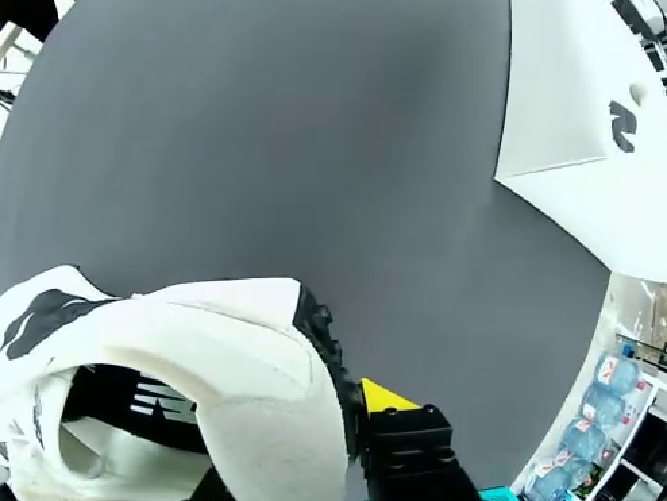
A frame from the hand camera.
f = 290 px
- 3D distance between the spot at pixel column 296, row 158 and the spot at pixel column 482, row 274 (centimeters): 20.6
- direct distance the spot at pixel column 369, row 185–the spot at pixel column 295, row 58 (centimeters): 14.1
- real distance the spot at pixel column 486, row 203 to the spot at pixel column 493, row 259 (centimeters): 5.7
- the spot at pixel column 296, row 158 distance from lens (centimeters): 22.5
